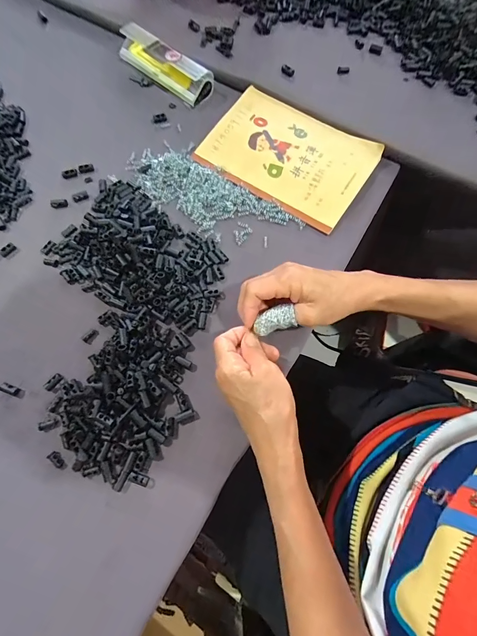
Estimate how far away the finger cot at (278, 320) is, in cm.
31.2
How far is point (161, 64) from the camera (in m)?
0.440
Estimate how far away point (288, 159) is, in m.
0.409
